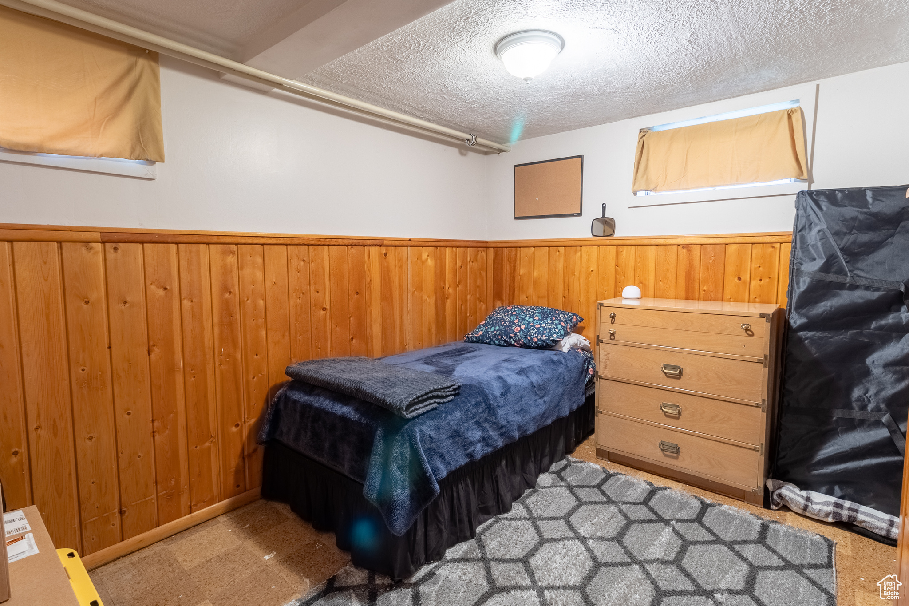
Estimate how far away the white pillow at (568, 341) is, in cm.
294.3
